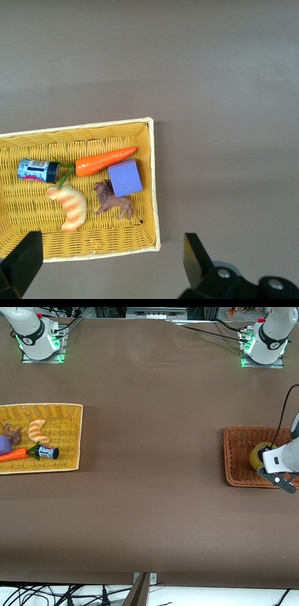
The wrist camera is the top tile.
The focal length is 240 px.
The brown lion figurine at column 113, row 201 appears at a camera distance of 53 cm.
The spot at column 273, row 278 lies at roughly 10 cm from the camera.
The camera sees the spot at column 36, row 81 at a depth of 50 cm.
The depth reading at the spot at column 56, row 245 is 53 cm.
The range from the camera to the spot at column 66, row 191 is 52 cm.
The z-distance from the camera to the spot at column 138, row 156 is 54 cm.
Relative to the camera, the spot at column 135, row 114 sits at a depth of 53 cm.
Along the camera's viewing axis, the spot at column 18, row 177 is 53 cm out.
